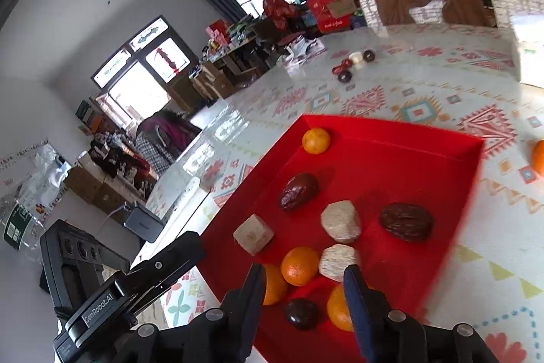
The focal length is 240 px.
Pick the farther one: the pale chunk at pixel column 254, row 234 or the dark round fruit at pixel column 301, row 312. pale chunk
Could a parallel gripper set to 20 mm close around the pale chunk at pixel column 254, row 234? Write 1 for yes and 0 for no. 0
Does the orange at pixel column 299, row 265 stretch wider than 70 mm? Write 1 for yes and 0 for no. 0
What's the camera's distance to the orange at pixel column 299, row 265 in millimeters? 179
